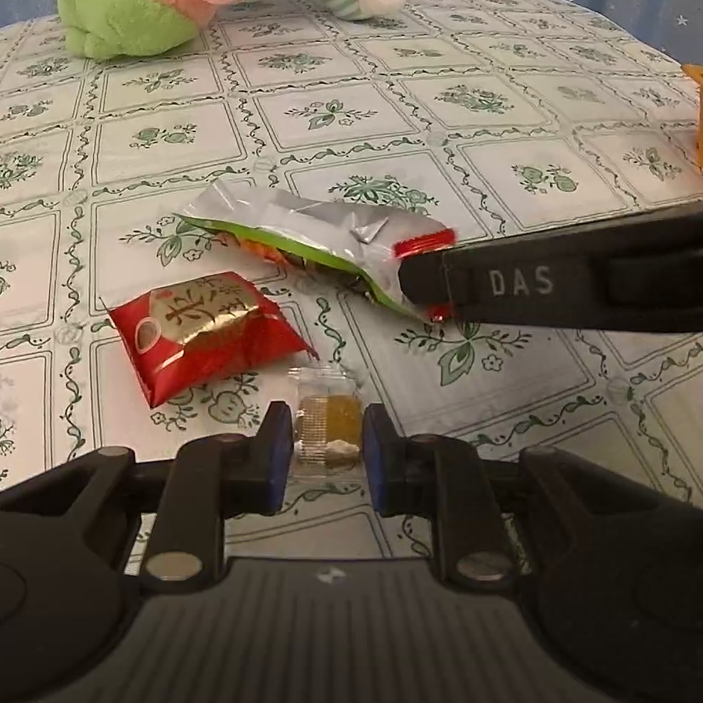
If the camera panned right, would the dark red snack packet at pixel <208, 328>'s distance from the centre of the view grow?
yes
Does hugging the left side of the frame give more or less clearance from the dark red snack packet at pixel <208, 328> than hugging the right side?
less
